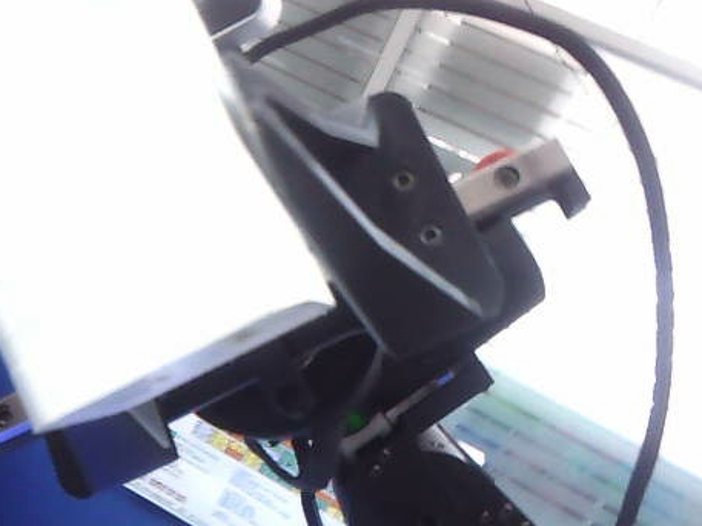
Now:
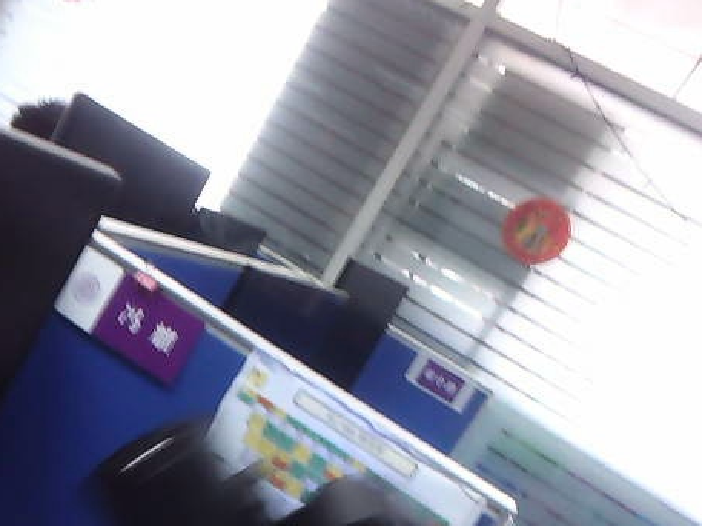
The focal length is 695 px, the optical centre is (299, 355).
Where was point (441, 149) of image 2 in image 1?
hidden
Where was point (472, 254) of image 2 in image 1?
hidden
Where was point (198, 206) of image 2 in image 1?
hidden
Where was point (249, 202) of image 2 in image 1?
hidden
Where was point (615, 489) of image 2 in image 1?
[597, 440]
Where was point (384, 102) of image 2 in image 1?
[341, 62]
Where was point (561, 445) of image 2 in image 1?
[541, 400]
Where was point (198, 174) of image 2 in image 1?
hidden
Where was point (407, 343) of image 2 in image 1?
hidden
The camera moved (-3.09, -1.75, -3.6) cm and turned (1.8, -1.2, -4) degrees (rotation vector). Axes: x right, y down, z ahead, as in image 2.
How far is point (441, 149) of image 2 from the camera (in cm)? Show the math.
Match in image 1: hidden, so can't triangulate
Estimated depth ~ 192.7 cm
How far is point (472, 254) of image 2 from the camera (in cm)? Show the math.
Match in image 1: hidden, so can't triangulate
Estimated depth ~ 190.2 cm
